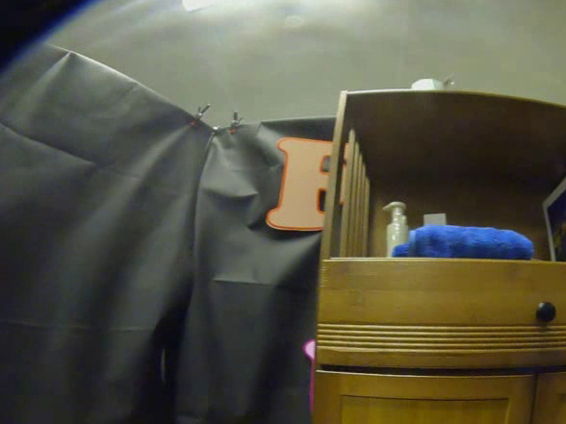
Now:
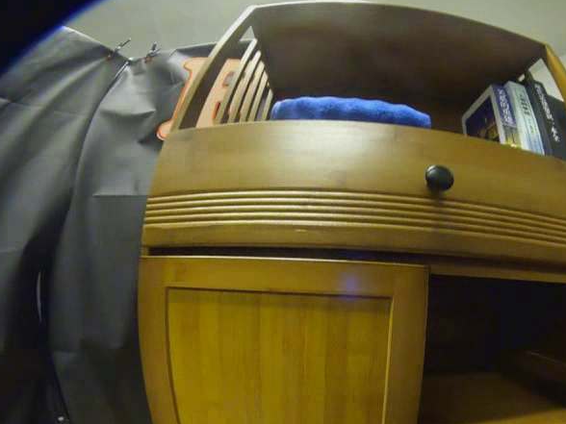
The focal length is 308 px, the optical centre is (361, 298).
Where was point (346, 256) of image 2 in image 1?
[479, 373]
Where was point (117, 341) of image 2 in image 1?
[242, 410]
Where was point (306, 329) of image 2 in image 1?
out of view
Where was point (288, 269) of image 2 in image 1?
[440, 385]
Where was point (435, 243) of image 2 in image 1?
[541, 360]
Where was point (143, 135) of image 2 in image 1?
[252, 220]
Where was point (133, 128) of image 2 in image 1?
[240, 211]
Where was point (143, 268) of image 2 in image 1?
[318, 379]
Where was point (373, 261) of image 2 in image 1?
[499, 377]
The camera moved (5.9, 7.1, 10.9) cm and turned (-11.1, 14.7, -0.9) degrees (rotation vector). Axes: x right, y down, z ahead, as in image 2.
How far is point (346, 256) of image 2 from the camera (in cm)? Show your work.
Match in image 1: (479, 373)
Lens distortion: too large to triangulate
Depth by eye ~ 25.3 cm
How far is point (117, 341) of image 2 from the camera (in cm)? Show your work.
Match in image 1: (242, 410)
Lens distortion: too large to triangulate
Depth by eye ~ 48.9 cm
